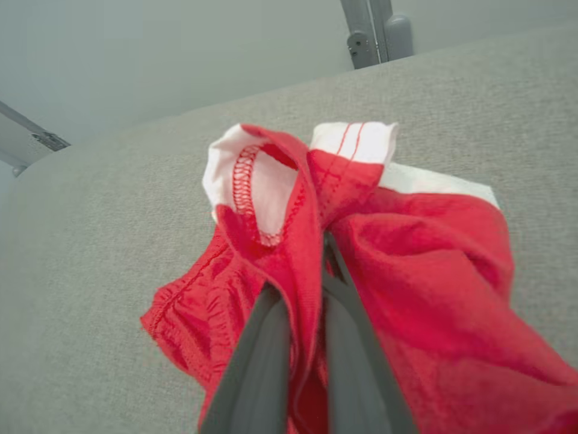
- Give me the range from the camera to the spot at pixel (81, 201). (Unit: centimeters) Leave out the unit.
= 34.4
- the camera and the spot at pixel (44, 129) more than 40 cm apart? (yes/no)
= yes
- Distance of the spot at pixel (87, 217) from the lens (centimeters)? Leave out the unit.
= 32.1
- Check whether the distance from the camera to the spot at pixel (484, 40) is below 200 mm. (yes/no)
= no
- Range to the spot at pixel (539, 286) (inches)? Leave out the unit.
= 5.4
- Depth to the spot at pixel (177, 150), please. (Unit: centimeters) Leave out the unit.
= 31.6
